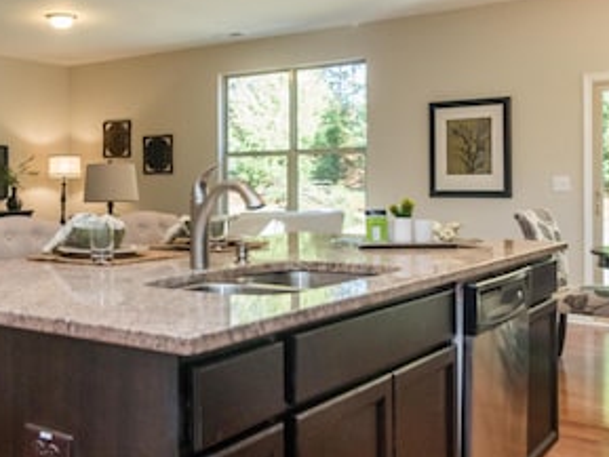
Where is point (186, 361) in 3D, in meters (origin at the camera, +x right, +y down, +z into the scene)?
(-0.19, 0.21, 1.18)

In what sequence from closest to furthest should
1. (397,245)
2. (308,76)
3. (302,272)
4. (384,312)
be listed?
(384,312) < (302,272) < (397,245) < (308,76)

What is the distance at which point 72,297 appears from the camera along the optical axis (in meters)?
1.48

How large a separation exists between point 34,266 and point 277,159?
5.66 meters

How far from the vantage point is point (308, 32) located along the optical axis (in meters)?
7.19

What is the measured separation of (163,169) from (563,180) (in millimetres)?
4073

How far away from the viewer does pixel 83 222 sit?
2.26m

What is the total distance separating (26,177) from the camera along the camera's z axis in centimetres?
834

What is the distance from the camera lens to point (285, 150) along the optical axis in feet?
24.9

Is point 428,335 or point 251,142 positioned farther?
point 251,142

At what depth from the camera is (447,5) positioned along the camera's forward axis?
245 inches

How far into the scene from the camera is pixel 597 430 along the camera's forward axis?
3564 millimetres

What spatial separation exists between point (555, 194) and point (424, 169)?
108 centimetres

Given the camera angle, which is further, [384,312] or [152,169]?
[152,169]

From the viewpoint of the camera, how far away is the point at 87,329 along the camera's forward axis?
122cm

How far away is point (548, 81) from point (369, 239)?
374cm

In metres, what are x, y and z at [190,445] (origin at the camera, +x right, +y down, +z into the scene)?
(-0.18, 0.34, 1.19)

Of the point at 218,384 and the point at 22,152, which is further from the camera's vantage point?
the point at 22,152

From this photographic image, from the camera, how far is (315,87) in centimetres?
736

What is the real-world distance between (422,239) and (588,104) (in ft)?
11.9

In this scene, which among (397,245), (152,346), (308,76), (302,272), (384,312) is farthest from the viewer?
(308,76)

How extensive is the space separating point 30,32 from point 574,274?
512 cm

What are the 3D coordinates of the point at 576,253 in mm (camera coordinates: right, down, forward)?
(2004, 176, 6052)
